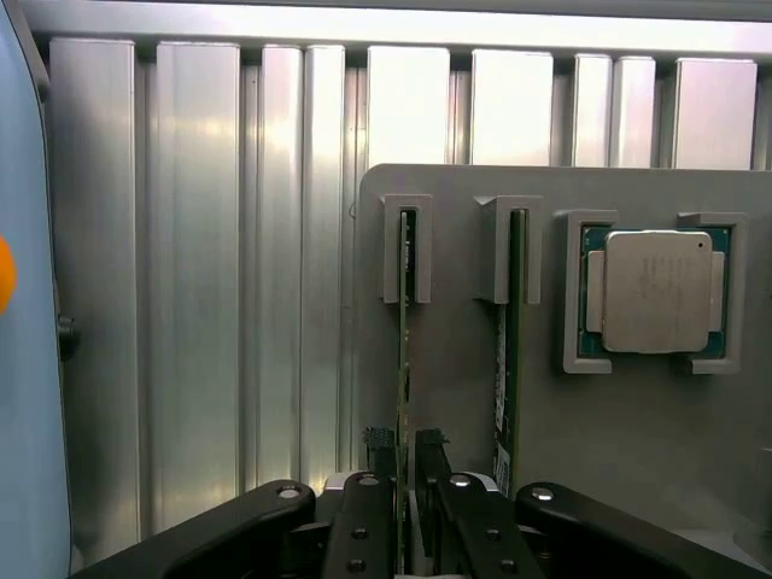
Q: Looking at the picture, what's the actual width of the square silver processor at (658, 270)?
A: It measures about 3.8 cm.
